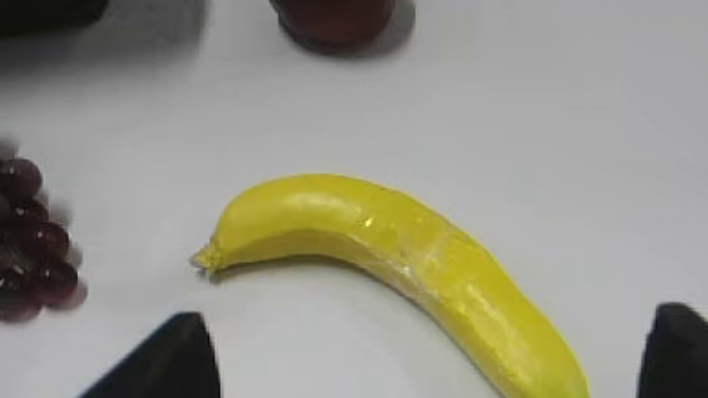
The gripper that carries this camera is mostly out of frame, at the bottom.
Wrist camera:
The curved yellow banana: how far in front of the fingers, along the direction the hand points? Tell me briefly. About 21.0 cm along the axis.
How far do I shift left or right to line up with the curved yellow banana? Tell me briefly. Maybe 0.9 cm left.
